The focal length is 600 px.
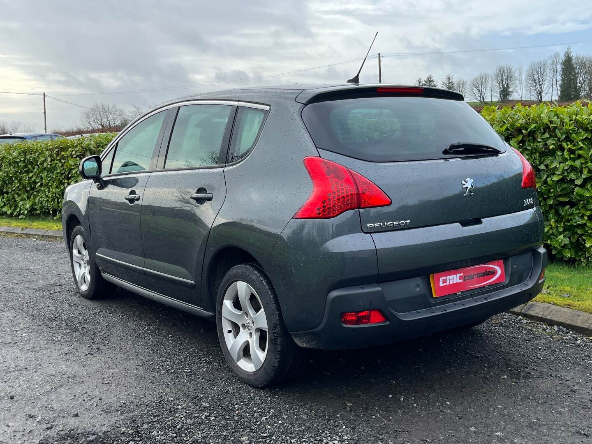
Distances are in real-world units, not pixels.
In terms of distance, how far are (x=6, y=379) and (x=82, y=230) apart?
199 centimetres

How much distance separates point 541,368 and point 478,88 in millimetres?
75070

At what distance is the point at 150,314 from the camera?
5262 mm

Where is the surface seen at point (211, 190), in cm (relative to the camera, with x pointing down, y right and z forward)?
(-20, -52, 369)

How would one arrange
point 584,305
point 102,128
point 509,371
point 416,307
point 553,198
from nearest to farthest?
point 416,307, point 509,371, point 584,305, point 553,198, point 102,128

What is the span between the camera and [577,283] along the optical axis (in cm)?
528

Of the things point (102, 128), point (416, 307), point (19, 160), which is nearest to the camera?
point (416, 307)

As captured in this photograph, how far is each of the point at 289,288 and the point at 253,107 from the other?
123 centimetres

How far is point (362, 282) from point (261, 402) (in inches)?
38.7

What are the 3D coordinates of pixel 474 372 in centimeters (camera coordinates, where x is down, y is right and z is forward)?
(93, 110, 367)

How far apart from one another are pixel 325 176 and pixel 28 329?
3194mm

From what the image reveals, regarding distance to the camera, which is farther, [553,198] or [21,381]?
[553,198]

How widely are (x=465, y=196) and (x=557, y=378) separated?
1293 millimetres

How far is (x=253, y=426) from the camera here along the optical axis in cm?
310

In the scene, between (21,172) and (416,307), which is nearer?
(416,307)

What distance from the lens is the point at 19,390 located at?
12.0 ft

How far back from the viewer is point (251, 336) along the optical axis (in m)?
3.53

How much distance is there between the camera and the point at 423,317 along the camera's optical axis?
3070 millimetres

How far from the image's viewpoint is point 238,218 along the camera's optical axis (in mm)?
3410

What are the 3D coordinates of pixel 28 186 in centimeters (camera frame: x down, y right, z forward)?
(-75, -572, 1279)

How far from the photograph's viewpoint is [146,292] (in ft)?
15.0

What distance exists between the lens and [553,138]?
229 inches

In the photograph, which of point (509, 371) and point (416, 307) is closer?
point (416, 307)
